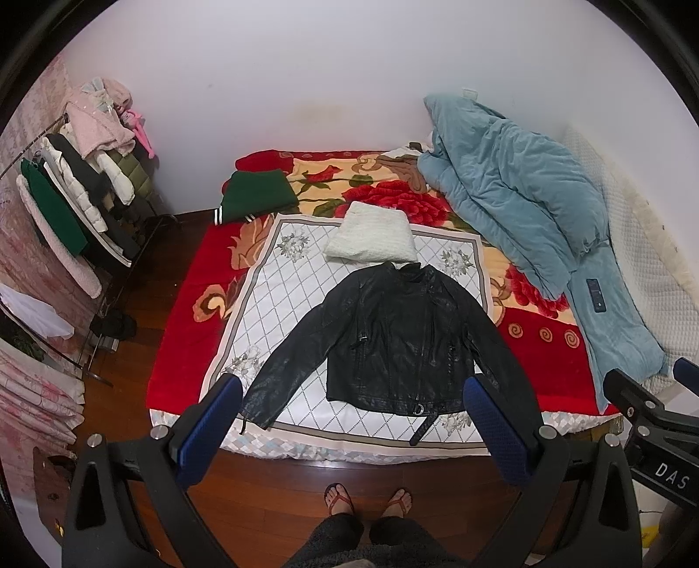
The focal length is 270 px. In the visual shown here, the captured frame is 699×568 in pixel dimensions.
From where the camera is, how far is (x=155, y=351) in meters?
1.190

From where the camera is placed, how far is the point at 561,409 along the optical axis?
61.2cm

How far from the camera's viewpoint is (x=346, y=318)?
2.630 feet

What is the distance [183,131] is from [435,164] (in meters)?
1.524

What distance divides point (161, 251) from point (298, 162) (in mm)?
1216

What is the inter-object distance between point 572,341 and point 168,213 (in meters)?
2.677

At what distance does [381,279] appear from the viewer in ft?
2.843

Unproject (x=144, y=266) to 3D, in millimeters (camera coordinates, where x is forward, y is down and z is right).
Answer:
(1531, -210, -1538)

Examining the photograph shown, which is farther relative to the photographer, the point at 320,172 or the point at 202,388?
the point at 320,172

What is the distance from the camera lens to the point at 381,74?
3.372 feet

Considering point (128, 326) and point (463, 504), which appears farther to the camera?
point (128, 326)

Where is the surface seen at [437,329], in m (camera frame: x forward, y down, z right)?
(0.785, 0.105, 0.259)

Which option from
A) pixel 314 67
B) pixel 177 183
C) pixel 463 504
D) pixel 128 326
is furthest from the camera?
pixel 177 183

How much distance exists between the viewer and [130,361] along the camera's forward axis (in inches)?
44.97

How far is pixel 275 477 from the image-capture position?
90.9 cm

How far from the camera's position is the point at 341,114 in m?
1.237

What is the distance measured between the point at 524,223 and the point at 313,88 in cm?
122.0

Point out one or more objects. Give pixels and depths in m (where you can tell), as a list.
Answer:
- black jacket [393,336]: 0.776 m
- clothes rack [74,192]
